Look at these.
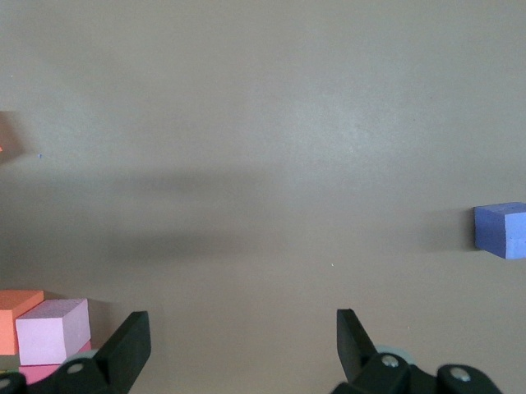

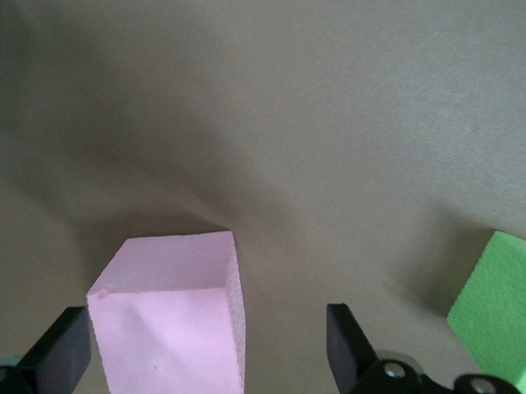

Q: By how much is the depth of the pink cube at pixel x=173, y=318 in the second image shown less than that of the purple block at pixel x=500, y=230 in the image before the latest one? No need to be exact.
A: 22 centimetres
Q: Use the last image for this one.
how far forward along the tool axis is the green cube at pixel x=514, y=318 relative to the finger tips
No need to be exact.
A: 1 centimetre
